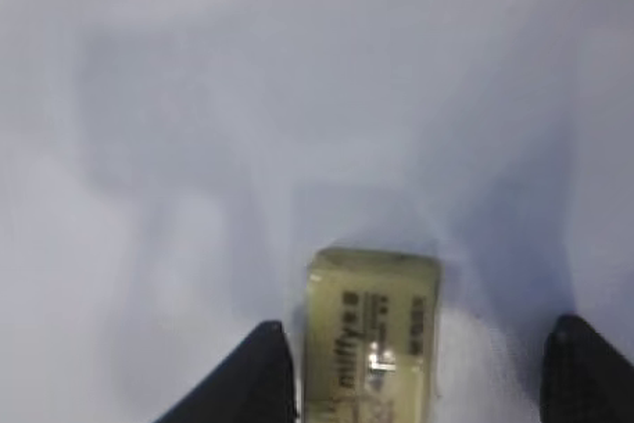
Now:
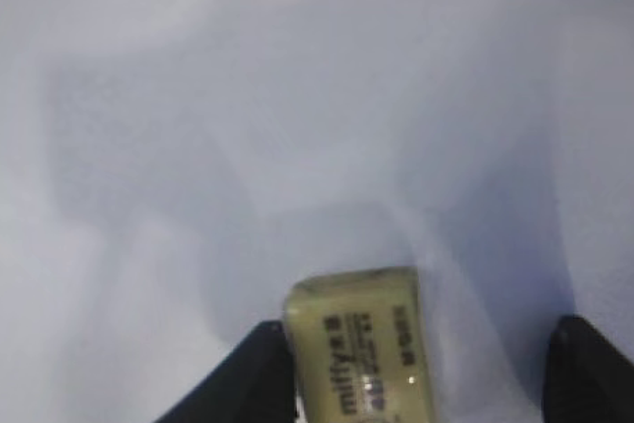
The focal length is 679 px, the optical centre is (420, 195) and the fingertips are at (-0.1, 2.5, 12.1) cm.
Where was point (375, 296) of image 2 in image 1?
[397, 281]
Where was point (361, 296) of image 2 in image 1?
[384, 278]
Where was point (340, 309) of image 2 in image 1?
[361, 287]
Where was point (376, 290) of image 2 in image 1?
[400, 276]
